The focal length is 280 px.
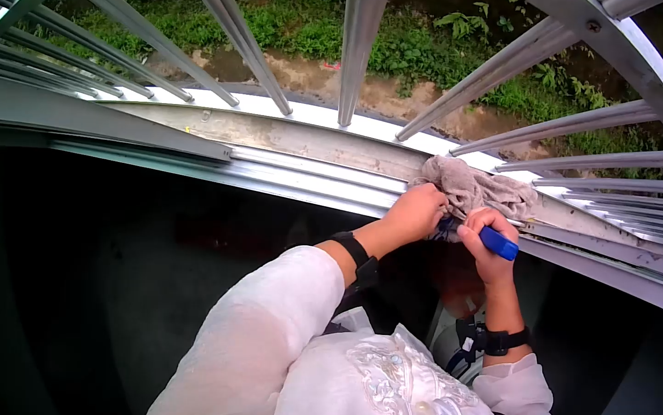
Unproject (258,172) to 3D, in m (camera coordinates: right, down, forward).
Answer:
(-0.133, -0.064, 0.499)

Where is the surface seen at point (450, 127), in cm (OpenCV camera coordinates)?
(86.8, -60.1, 190.1)

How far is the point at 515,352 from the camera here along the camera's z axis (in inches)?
10.89

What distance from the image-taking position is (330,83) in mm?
1902

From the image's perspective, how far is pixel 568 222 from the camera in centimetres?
53.3

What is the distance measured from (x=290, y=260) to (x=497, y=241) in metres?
0.230

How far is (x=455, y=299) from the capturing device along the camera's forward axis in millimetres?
1078

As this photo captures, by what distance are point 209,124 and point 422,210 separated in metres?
0.429

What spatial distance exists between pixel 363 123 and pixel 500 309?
396 millimetres

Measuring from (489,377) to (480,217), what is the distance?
0.218m

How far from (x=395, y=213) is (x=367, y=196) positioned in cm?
11.3

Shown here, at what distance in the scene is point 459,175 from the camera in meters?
0.446

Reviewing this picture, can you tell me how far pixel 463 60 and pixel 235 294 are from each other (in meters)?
2.204

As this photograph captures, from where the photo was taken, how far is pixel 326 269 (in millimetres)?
304

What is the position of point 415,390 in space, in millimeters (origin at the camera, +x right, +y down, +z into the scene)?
(73, 164, 207)

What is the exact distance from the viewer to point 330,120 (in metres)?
0.512

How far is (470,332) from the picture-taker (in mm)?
342

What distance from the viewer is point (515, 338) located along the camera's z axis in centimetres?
28.3
